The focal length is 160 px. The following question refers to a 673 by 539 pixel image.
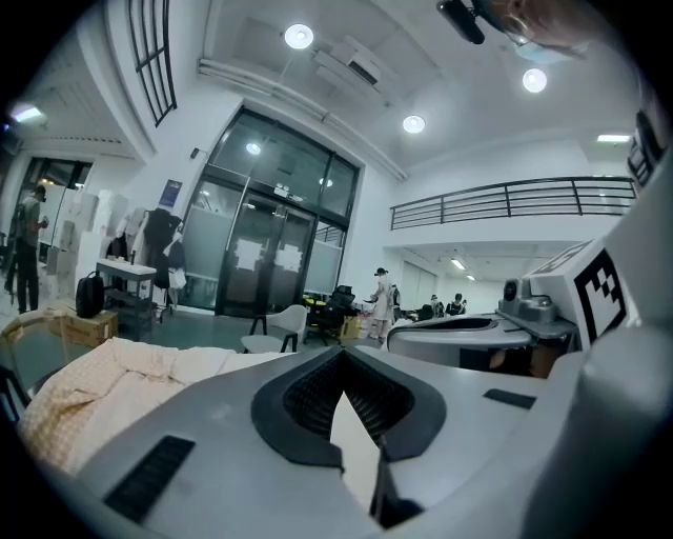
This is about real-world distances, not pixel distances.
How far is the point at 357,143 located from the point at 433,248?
11.867 ft

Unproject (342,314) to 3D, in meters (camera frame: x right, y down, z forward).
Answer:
(0.033, 0.762, 2.650)

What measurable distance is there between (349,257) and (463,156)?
4105mm

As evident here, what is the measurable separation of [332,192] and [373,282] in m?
2.722

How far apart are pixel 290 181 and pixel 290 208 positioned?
68.7cm

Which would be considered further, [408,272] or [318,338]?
[408,272]

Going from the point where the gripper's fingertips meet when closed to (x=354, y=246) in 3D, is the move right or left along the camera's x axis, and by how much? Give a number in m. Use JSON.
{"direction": "right", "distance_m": 0.360}

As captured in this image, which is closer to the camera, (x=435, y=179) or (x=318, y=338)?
(x=318, y=338)

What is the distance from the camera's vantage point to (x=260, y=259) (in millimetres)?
2985

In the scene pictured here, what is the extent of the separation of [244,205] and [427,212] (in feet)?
14.070

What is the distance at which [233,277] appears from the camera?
8.909 ft

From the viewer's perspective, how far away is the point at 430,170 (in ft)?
12.492

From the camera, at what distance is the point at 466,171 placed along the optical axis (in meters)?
2.933

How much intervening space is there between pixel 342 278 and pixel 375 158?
356.4 cm

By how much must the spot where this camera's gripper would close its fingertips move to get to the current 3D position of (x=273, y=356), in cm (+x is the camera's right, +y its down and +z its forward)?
(-29.0, 31.6, 48.8)

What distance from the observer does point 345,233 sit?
4211 mm

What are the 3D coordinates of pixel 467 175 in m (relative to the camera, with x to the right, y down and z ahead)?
(3.092, -2.302, 2.911)

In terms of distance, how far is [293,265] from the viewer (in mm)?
3394

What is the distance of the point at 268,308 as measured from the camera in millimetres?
3124

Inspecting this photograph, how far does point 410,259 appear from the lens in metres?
5.382

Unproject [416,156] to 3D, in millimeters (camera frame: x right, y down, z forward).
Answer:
(2235, -3315, 3797)

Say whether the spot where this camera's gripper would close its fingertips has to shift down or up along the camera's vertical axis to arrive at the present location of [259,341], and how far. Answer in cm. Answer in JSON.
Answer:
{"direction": "down", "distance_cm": 58.0}

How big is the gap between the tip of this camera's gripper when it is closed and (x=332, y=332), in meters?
3.042

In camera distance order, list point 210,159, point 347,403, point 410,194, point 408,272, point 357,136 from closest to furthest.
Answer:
point 347,403
point 210,159
point 357,136
point 410,194
point 408,272

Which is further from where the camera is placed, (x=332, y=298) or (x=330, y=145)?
(x=330, y=145)

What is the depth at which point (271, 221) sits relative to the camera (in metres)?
3.062

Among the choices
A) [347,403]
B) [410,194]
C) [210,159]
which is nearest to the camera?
[347,403]
